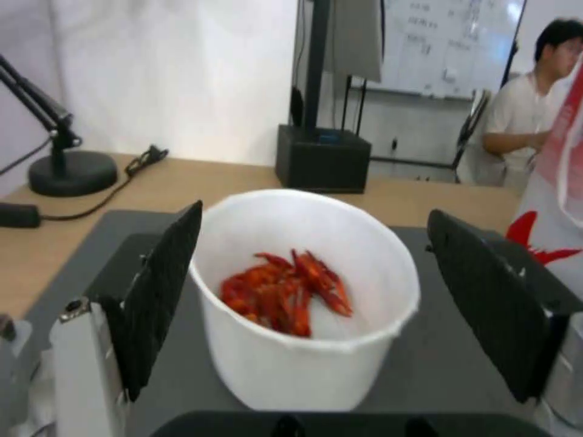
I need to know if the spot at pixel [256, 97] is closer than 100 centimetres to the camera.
Yes

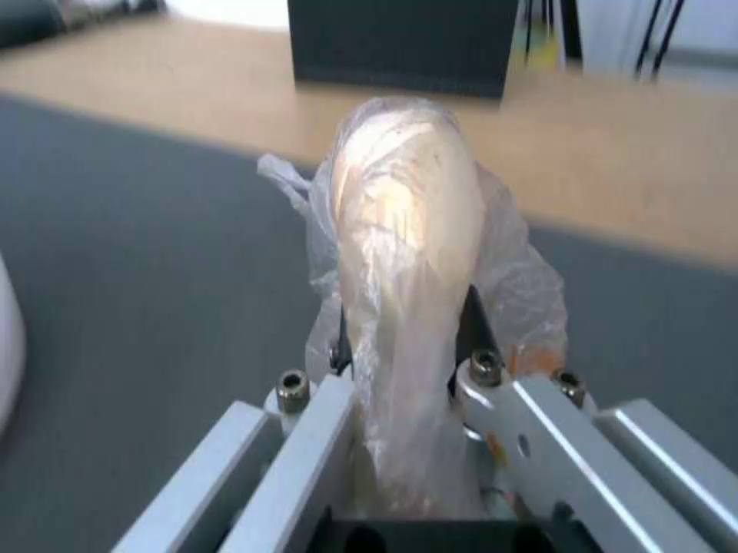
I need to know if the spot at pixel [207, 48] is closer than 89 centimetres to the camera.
Yes

